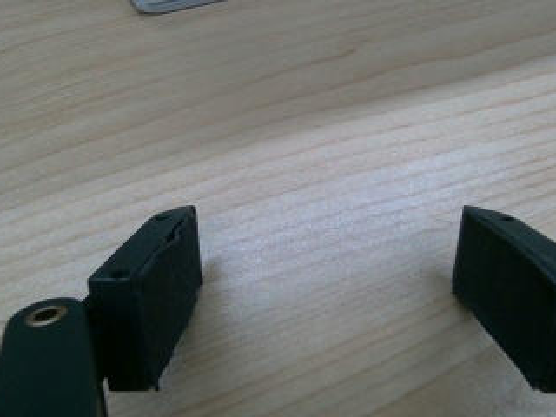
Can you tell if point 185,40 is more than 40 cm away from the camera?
No
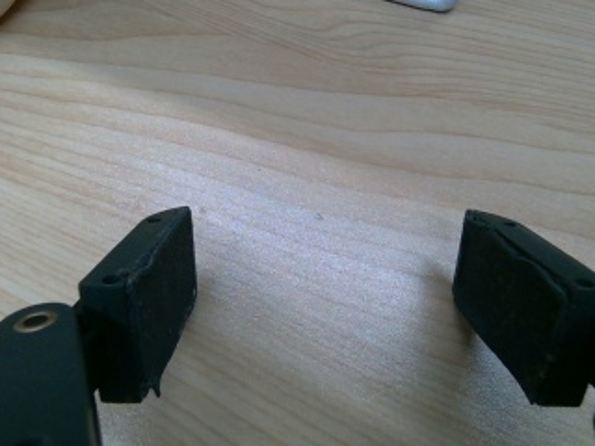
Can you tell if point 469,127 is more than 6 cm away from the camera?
Yes
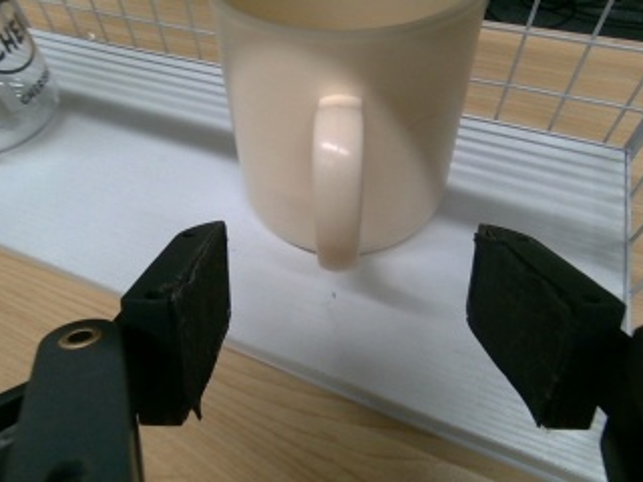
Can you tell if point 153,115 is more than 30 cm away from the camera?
No
